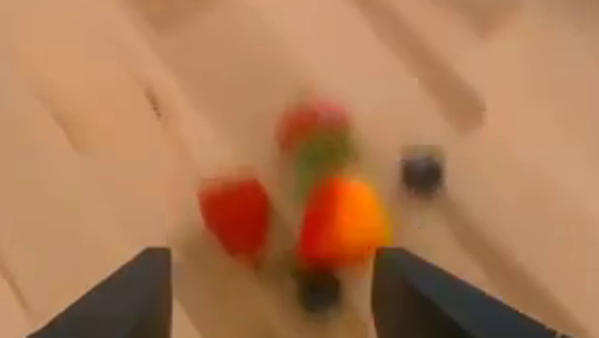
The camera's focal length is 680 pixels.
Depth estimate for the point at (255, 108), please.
approx. 25.1cm
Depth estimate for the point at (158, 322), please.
approx. 8.5cm
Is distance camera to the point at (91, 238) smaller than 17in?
yes
